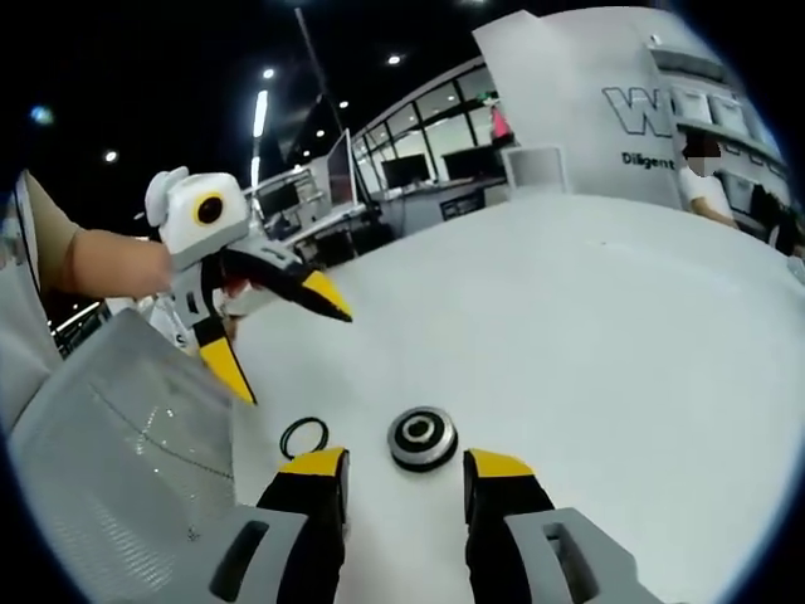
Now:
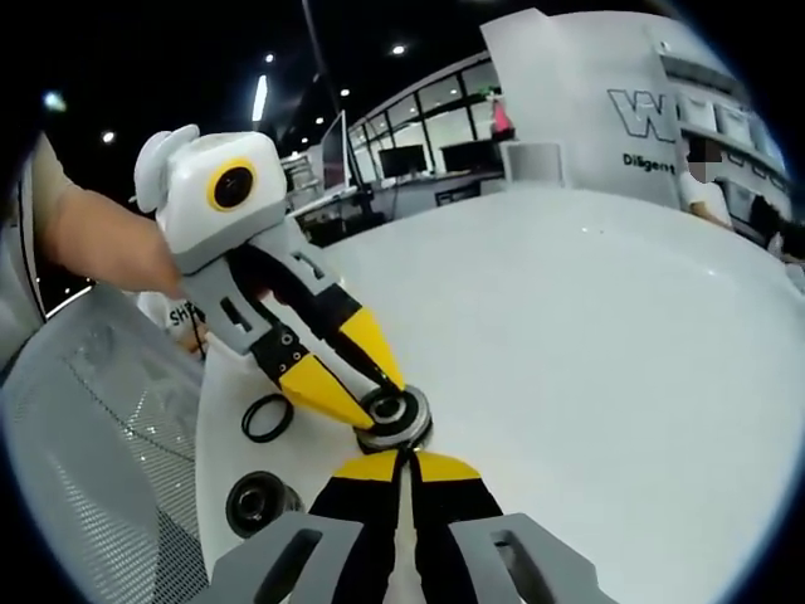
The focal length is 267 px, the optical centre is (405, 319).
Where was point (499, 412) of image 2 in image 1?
[514, 424]
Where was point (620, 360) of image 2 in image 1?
[620, 373]
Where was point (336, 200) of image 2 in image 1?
[346, 219]
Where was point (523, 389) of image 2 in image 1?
[534, 403]
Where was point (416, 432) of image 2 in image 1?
[445, 446]
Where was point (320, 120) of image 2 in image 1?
[320, 132]
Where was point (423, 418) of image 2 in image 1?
[449, 434]
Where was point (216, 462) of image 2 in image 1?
[258, 481]
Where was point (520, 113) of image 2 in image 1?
[517, 119]
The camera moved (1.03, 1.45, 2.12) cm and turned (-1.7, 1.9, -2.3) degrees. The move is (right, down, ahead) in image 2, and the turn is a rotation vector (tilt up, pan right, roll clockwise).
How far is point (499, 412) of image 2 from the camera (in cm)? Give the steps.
Same point in image 1: (514, 424)
Lens distortion: too large to triangulate
Depth ≈ 13.7 cm
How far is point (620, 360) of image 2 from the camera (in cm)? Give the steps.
Same point in image 1: (620, 373)
Lens distortion: too large to triangulate
Depth ≈ 13.8 cm
